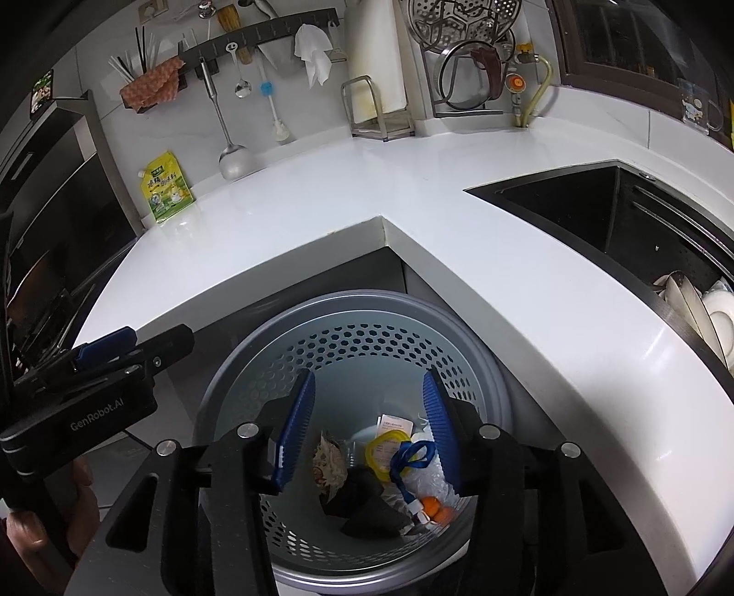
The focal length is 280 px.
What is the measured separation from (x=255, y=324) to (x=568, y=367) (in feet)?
0.926

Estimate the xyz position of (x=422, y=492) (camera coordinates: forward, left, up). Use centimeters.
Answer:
(32.3, -7.3, -24.3)

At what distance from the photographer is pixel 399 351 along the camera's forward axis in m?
0.309

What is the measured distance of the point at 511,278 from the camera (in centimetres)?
16.0

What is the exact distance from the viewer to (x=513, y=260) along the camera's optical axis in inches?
6.80

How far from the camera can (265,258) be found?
0.807 ft

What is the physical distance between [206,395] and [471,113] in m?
0.665

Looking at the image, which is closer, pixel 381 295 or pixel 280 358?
pixel 381 295

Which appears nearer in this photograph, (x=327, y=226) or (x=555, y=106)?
(x=327, y=226)

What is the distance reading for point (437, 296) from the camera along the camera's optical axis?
0.266 meters

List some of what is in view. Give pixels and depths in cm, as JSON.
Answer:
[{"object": "round perforated grey bin", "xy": [477, 361], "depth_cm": 19.7}]

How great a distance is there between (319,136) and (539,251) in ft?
2.369

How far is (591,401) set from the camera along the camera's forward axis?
0.093 m

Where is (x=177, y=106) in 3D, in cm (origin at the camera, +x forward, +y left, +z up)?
(45.7, 50.2, 54.4)

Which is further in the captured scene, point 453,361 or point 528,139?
point 528,139

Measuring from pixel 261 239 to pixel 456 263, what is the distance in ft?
0.681

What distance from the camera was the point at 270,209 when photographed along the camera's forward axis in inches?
13.86

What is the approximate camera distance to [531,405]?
0.161 meters
